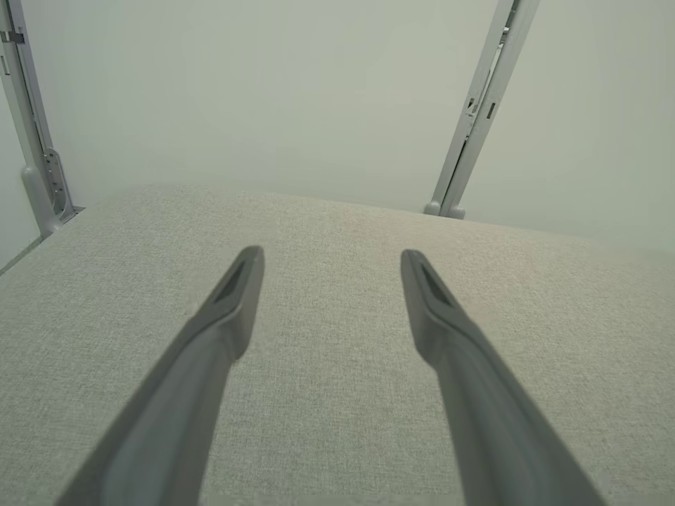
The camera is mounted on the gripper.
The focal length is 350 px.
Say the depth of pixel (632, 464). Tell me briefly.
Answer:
Along the camera's viewing axis, pixel (632, 464) is 10 inches out.
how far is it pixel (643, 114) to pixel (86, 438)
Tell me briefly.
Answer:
The direct distance between pixel (643, 114) and pixel (86, 438) works out to 44 inches.
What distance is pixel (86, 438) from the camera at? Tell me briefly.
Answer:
Measured from the camera, pixel (86, 438) is 8 inches away.
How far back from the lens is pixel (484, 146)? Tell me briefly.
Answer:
Pixel (484, 146) lies at roughly 33 inches from the camera.
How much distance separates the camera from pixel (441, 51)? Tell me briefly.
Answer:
Seen from the camera, pixel (441, 51) lies at a depth of 28 inches.
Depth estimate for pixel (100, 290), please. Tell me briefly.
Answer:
The depth of pixel (100, 290) is 12 inches.
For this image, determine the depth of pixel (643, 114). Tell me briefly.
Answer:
From where the picture was taken, pixel (643, 114) is about 30 inches away.
